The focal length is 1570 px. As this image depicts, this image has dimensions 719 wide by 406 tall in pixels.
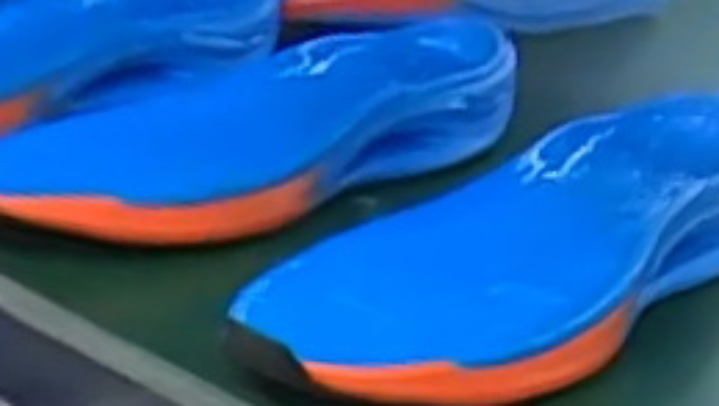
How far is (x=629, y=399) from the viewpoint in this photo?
50.0 cm

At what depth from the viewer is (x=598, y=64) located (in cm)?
84.2

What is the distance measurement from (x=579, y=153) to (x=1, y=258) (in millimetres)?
217

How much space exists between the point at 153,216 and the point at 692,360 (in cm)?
19.4

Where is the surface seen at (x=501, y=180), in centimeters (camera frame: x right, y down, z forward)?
(5.2, -0.8, 56.8)

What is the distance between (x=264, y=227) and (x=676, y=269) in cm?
15.0

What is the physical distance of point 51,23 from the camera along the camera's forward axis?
737 mm

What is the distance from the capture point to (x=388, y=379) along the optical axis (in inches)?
17.71

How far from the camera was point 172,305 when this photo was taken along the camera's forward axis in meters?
0.553

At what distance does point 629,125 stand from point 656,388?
0.475 ft

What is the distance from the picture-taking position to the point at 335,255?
20.90 inches

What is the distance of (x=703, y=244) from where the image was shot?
56.2 cm

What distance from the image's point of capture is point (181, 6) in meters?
0.756

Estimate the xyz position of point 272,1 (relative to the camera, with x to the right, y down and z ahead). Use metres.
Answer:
(-0.040, -0.095, 0.751)

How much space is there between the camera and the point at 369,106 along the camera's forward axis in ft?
2.102

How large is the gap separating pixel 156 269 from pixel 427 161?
14.7cm

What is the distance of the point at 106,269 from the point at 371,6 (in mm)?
258

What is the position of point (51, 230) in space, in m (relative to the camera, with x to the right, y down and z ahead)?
(-0.107, 0.010, 0.564)
